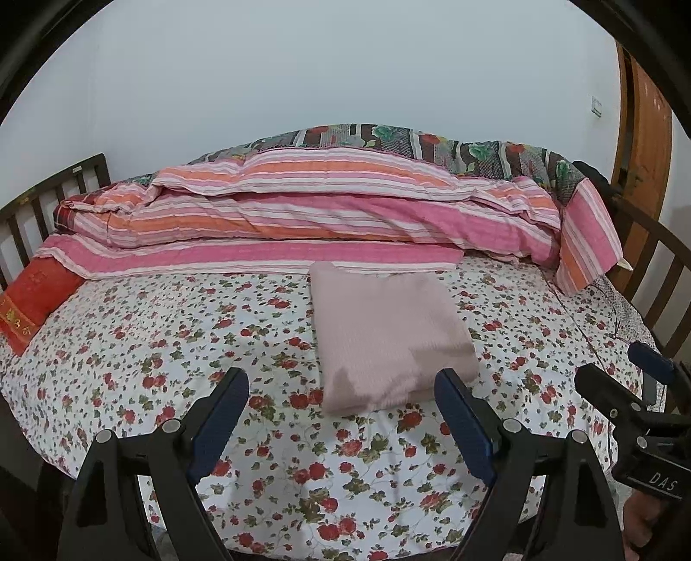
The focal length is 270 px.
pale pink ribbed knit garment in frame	true
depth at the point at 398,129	597 mm
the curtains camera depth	not in this picture
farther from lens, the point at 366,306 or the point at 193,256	the point at 193,256
